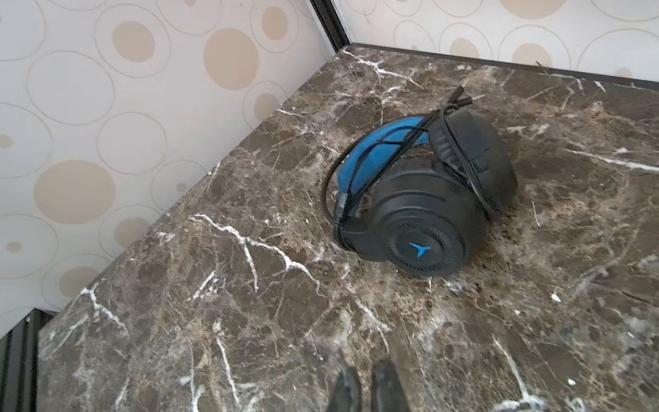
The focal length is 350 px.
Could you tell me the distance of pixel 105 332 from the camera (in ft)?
1.734

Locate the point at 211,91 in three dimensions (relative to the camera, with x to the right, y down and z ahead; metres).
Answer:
(-0.219, -0.206, 0.679)

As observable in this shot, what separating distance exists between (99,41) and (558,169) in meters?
0.659

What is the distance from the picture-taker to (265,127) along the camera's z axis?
0.665 m

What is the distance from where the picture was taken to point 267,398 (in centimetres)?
34.5

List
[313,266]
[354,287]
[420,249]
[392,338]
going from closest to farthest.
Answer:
[420,249]
[392,338]
[354,287]
[313,266]

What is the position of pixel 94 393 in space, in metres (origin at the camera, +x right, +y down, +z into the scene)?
(-0.276, 0.206, 0.467)

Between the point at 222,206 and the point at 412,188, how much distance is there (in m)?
0.382

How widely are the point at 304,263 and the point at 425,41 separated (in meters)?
0.414

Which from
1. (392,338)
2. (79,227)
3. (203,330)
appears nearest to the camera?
(392,338)

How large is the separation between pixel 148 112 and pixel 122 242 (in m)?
0.232

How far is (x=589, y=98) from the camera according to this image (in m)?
0.349

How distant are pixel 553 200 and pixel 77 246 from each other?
2.401 ft

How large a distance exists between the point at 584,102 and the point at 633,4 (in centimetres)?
10.0

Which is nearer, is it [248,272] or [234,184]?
[248,272]

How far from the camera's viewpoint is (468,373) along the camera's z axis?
26.8 cm

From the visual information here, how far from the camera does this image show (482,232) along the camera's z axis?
0.908 ft

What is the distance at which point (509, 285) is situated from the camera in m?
0.288

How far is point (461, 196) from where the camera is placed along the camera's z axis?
0.263 metres

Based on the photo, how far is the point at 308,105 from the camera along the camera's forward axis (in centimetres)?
63.8

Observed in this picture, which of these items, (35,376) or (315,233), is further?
(35,376)

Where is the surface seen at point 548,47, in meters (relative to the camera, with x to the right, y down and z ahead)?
(0.285, -0.193, 0.415)

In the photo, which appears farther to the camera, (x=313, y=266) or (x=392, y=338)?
(x=313, y=266)
